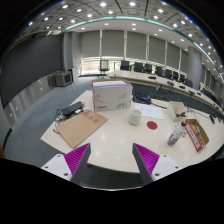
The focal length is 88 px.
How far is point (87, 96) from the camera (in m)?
0.972
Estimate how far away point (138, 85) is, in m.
3.642
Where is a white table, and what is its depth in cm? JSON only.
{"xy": [115, 145], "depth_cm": 47.9}
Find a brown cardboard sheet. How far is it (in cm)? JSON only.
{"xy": [81, 127], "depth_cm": 57.6}
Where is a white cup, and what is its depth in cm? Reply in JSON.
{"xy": [135, 117], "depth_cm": 57.8}
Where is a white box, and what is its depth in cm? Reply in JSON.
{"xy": [111, 95], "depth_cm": 66.7}
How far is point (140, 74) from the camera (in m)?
2.268
